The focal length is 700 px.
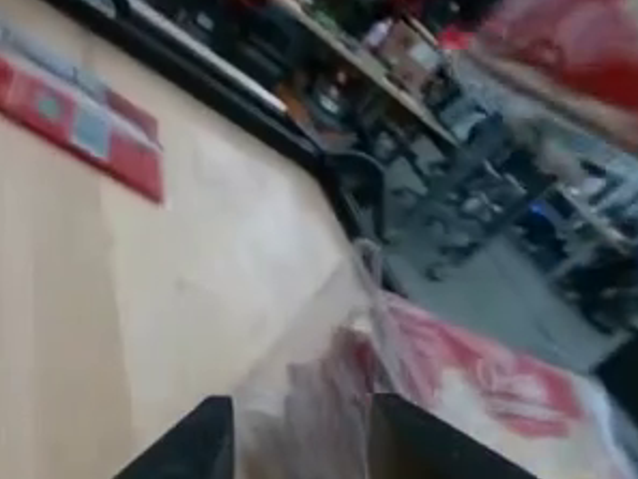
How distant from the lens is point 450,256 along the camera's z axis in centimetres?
423.7

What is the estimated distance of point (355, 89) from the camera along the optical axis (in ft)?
11.461

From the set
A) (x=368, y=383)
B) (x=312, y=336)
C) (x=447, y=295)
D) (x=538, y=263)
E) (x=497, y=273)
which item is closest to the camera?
(x=368, y=383)

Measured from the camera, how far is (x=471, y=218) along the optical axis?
4.176m

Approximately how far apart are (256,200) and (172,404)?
0.962ft

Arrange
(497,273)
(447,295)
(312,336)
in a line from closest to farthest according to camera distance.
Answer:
1. (312,336)
2. (447,295)
3. (497,273)

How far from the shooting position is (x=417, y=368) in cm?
29.1

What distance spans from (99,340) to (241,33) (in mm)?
2802

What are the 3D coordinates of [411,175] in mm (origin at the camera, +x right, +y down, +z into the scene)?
(530, -372, 4275)

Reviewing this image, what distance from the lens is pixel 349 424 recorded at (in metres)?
0.287

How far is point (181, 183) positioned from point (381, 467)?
1.404ft

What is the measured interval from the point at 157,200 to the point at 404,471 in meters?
0.389

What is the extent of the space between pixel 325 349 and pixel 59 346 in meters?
0.117

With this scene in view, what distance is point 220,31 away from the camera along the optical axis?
112.17 inches

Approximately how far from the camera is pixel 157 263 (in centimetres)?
39.8

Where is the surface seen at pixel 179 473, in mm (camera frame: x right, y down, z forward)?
(-15, 26, 73)

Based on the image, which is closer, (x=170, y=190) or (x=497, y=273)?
(x=170, y=190)

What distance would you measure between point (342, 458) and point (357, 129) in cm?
339.7

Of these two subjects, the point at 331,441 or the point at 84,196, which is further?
the point at 84,196

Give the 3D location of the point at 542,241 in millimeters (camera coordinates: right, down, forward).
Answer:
(1887, 36, 6258)

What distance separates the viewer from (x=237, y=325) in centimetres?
41.4

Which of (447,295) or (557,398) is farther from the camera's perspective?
(447,295)

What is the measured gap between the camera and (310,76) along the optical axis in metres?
3.296
